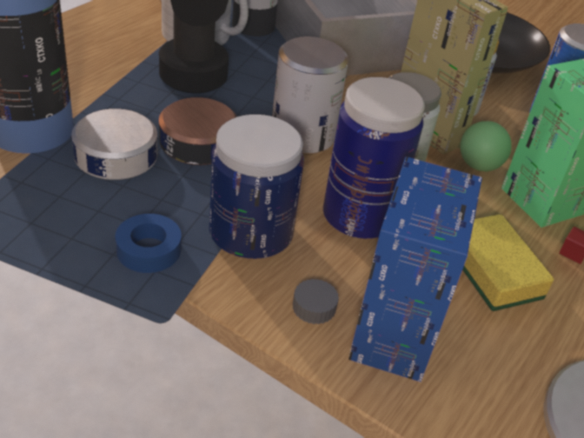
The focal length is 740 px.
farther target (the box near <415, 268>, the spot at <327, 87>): The spot at <327, 87>.
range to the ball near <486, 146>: 80.4 cm.
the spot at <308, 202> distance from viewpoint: 77.0 cm.
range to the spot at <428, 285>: 54.3 cm.
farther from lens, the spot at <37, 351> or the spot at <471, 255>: The spot at <37, 351>.
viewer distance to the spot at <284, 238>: 69.4 cm.
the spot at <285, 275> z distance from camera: 68.9 cm.
